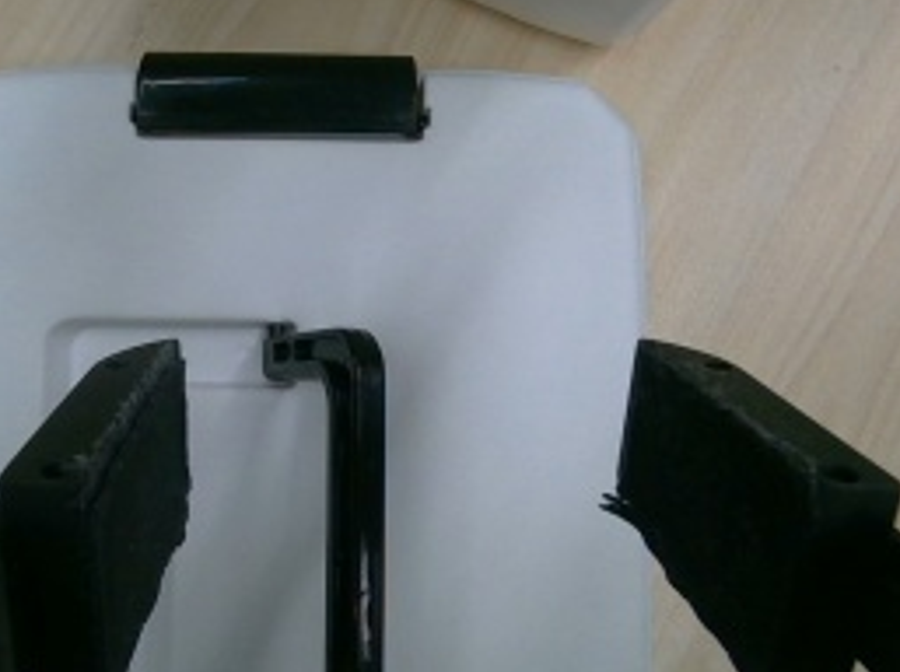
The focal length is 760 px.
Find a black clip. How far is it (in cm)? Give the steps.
Location: (278, 92)
Edge pixels: (134, 96), (421, 96)
Size in pixels = 421 − 134 = 287 px
Real size ≈ 6.9 cm
Depth = focal length × real size ÷ size in pixels = 760 × 6.9 ÷ 287 = 18.3 cm
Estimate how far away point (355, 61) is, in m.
0.184
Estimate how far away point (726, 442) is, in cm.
8.2
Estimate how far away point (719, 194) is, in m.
0.209
